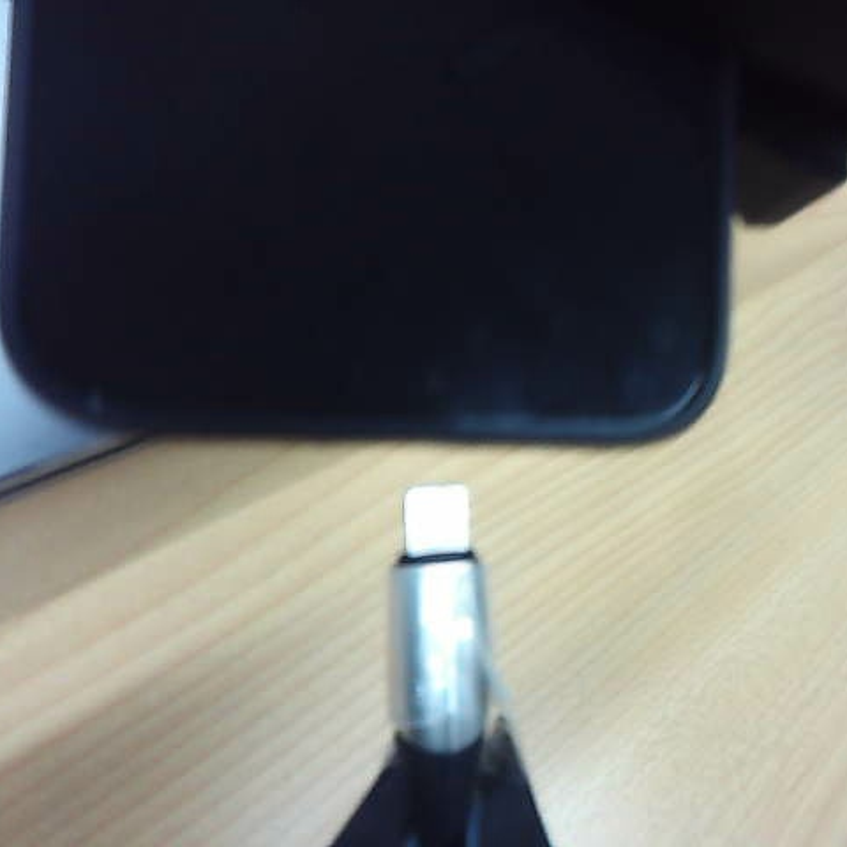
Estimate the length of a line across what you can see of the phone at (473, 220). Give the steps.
Actual size ≈ 7.8 cm
Edge pixels: (1, 214), (730, 224)
Size in the image = √((730 − 1)² + (224 − 214)²) = 729 px
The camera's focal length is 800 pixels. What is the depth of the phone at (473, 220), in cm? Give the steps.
Distance = focal length × actual size / size in the image = 800 × 7.8 / 729 = 8.6 cm
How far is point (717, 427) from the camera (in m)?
0.26
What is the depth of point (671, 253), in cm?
9.5
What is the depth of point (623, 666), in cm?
20.2
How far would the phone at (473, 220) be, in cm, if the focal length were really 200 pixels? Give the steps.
Distance = focal length × actual size / size in the image = 200 × 7.8 / 729 = 2.1 cm
